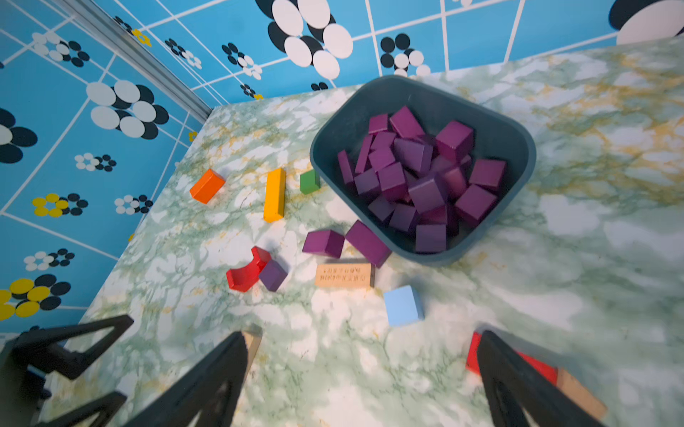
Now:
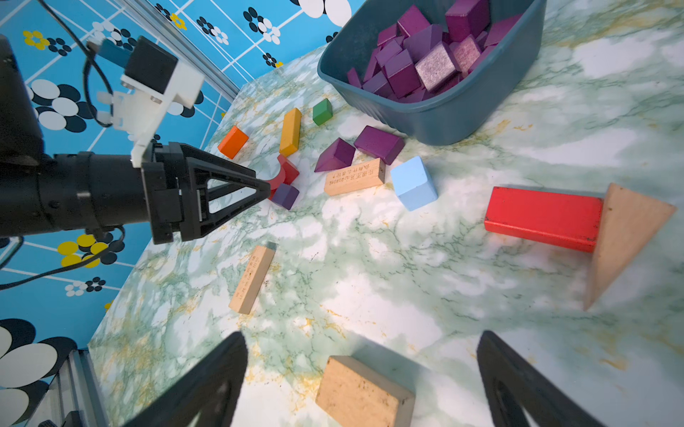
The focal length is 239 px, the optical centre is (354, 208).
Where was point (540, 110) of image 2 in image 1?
[512, 252]
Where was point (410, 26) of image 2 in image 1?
[403, 128]
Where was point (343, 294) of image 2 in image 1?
[335, 404]
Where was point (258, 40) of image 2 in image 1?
[236, 71]
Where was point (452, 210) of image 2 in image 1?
[437, 336]
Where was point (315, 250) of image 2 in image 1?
[304, 347]
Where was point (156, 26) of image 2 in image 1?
[114, 39]
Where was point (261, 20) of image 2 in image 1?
[241, 56]
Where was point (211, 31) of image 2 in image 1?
[181, 53]
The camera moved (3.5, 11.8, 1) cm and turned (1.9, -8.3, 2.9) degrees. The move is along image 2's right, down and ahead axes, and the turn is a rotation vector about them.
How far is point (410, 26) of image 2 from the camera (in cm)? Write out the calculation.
Same point in image 1: (403, 128)
Lens distortion: small, but non-square pixels can throw off triangulation
Estimated depth ≈ 30.5 cm
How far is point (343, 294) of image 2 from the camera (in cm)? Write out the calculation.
Same point in image 1: (335, 404)
Lens distortion: small, but non-square pixels can throw off triangulation
Estimated depth ≈ 22.4 cm
